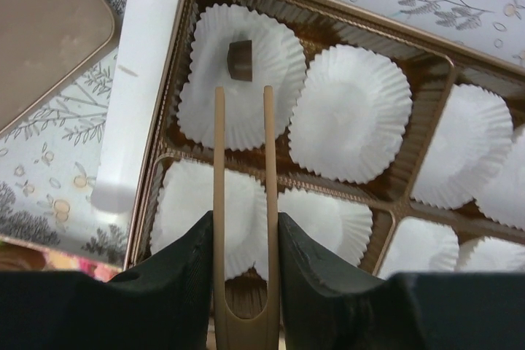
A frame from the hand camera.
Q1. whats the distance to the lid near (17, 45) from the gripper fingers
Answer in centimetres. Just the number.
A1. 18.6

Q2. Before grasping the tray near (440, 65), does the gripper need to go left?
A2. No

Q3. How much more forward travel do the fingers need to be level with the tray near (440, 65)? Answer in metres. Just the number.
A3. 0.090

